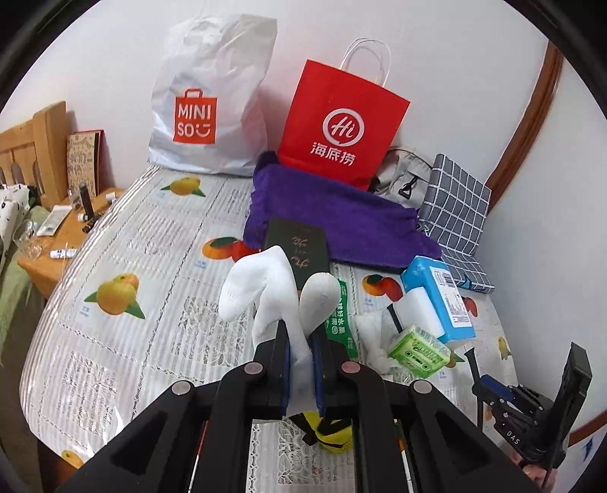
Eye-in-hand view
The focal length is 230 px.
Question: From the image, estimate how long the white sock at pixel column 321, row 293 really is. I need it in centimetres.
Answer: Around 2.6 centimeters.

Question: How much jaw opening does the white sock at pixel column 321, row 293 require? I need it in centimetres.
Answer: Around 1.8 centimeters.

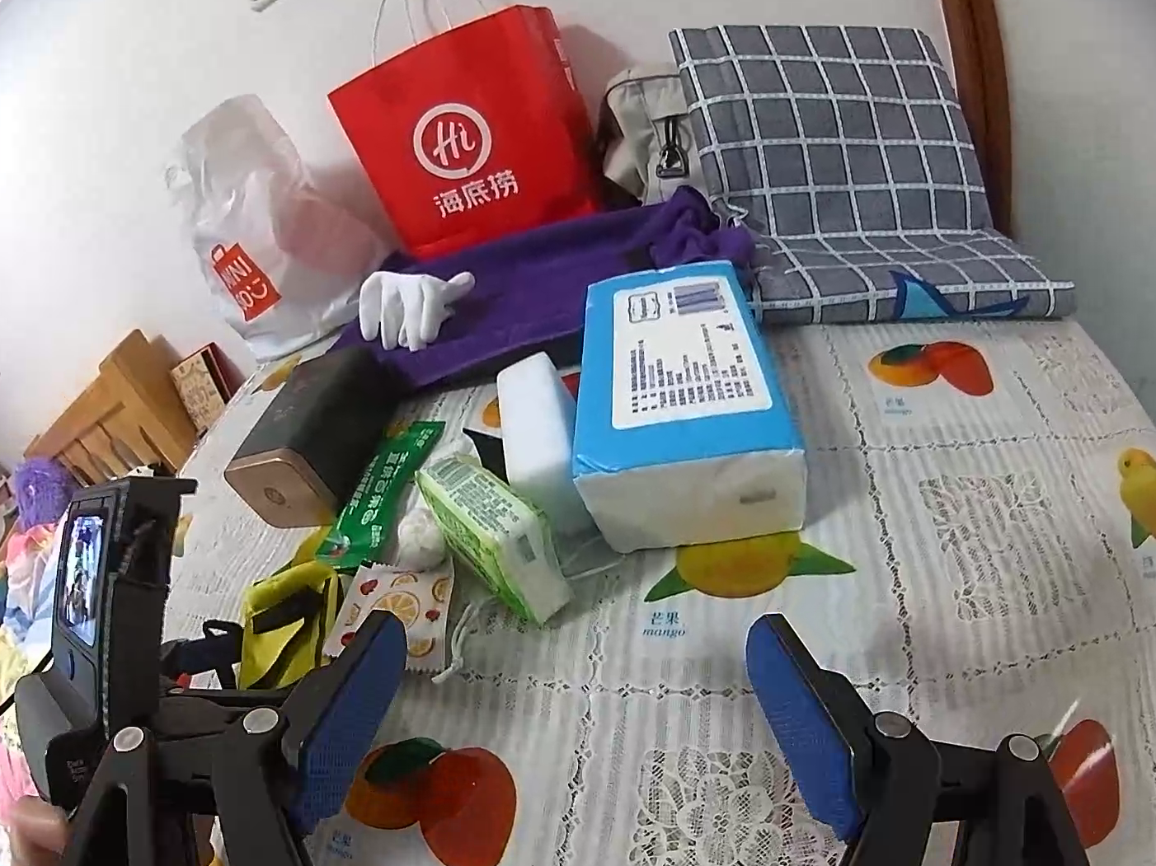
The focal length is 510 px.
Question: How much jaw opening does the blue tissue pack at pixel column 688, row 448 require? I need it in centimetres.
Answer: Around 8.5 centimeters.

